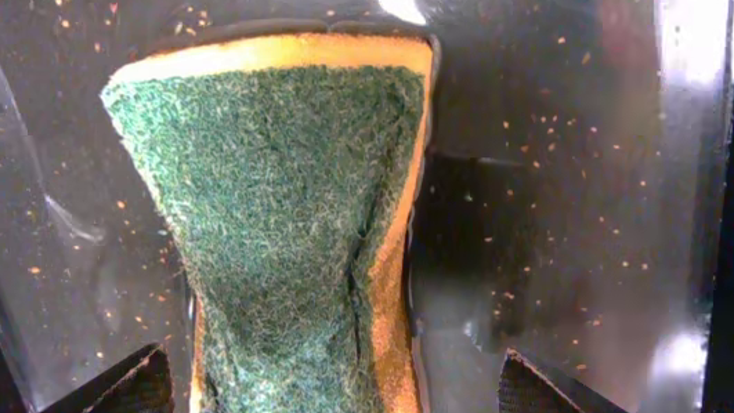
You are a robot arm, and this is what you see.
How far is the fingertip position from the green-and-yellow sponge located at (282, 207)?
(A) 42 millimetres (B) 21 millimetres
A
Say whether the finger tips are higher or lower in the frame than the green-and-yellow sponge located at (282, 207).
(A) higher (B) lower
B
